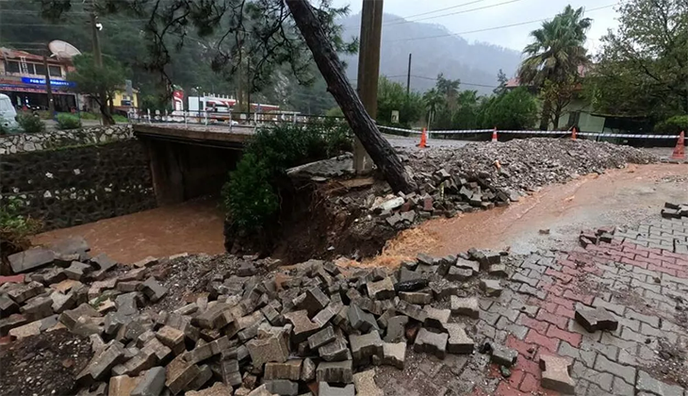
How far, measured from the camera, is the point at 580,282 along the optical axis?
3.08m

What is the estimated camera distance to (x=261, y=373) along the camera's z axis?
2.05 meters

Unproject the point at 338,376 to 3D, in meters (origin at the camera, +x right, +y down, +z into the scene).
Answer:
(-0.03, 1.05, 1.97)

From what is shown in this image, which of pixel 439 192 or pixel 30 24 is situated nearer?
pixel 439 192

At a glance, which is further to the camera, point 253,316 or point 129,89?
point 129,89

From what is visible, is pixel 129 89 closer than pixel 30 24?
Yes

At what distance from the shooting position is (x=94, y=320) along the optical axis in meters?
2.75

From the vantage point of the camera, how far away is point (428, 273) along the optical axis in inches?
124

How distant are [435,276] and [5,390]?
10.3 ft

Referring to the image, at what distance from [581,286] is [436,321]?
5.27 feet

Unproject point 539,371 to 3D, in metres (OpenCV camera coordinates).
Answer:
(1.20, 1.07, 2.06)

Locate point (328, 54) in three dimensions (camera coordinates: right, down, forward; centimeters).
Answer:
(-24, -226, 527)

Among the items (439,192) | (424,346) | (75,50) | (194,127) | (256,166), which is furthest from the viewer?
(75,50)

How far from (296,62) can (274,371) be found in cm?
655

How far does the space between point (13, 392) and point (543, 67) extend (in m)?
22.9

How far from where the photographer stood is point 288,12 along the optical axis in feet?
20.8

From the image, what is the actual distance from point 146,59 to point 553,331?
25.9ft

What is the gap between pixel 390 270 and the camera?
11.4 feet

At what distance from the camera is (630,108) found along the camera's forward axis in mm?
14883

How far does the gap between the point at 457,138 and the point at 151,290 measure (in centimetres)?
1909

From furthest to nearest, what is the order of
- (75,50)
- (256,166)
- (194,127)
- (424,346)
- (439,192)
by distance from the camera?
(75,50) > (194,127) > (256,166) > (439,192) > (424,346)

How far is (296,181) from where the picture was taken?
7145mm

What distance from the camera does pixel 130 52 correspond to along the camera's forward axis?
31.0 meters
